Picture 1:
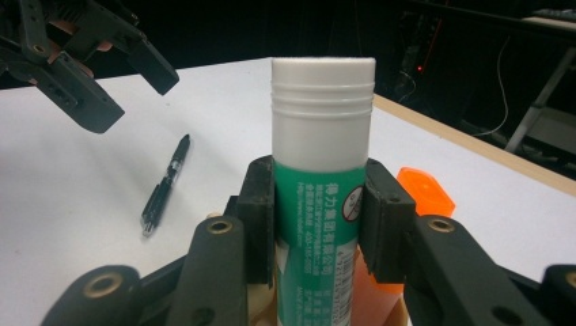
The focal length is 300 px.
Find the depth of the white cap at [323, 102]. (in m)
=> 0.071m
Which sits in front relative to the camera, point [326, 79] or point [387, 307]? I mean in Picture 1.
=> Point [326, 79]
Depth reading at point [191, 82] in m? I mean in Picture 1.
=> 0.485m
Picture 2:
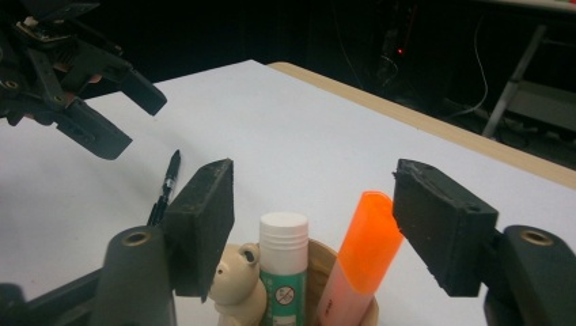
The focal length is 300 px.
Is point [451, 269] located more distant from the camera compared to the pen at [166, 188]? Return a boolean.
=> False
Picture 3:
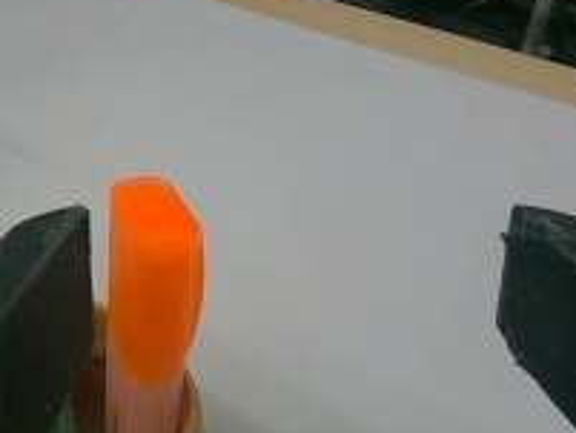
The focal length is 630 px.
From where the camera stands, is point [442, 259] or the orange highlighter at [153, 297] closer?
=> The orange highlighter at [153, 297]
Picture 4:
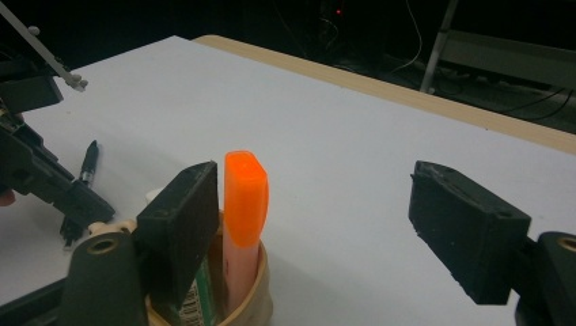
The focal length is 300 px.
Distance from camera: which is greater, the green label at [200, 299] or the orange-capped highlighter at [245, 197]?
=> The green label
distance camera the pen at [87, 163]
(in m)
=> 0.305m
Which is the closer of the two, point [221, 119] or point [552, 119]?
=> Point [221, 119]
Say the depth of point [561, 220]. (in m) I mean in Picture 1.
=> 0.287m
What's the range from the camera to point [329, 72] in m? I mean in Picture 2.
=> 1.501m
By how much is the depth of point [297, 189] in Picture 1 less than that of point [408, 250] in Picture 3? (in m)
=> 0.217m
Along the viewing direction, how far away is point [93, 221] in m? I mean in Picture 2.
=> 0.271m
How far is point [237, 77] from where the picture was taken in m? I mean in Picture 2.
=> 0.563m
